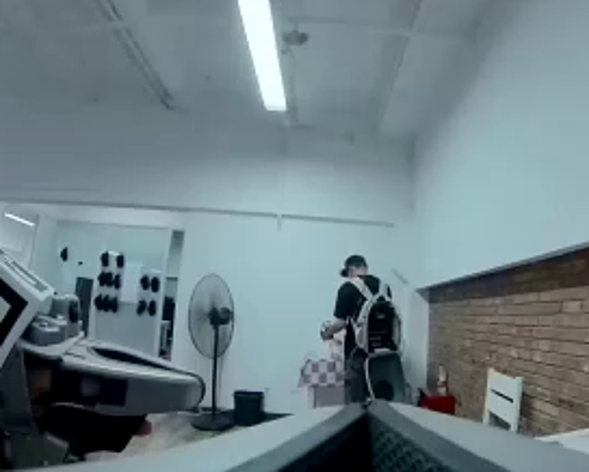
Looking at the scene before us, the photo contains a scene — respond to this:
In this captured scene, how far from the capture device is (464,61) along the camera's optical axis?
2070mm

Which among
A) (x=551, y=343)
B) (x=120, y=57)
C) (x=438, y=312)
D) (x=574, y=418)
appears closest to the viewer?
(x=574, y=418)

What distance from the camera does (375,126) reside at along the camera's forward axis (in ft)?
11.561

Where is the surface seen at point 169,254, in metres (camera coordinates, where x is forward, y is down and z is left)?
(3.702, 0.198, 1.397)

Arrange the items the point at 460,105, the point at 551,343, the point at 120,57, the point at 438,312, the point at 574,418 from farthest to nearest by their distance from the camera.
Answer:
1. the point at 120,57
2. the point at 438,312
3. the point at 460,105
4. the point at 551,343
5. the point at 574,418

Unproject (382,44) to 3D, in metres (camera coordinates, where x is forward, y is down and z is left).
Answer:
(2.353, -1.542, -0.638)

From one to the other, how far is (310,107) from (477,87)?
1887 mm

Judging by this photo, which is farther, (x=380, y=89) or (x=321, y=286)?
(x=321, y=286)

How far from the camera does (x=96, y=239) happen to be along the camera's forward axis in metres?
3.933

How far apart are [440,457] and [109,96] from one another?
4.797m

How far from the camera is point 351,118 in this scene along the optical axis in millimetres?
3460

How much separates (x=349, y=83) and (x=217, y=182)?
70.09 inches

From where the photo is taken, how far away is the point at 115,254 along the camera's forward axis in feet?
12.602

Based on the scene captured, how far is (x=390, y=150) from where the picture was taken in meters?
3.553

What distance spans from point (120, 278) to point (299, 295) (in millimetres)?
2161

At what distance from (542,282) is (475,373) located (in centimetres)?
96.3

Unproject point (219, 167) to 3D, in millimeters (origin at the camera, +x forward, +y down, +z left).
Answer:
(3757, -766, 854)

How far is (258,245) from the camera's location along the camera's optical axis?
3.510 metres

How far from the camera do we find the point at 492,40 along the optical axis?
1.597 meters

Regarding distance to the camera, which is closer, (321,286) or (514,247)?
(514,247)

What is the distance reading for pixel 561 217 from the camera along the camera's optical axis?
0.979 meters

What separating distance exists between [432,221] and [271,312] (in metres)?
1.820

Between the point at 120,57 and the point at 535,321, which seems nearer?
the point at 535,321
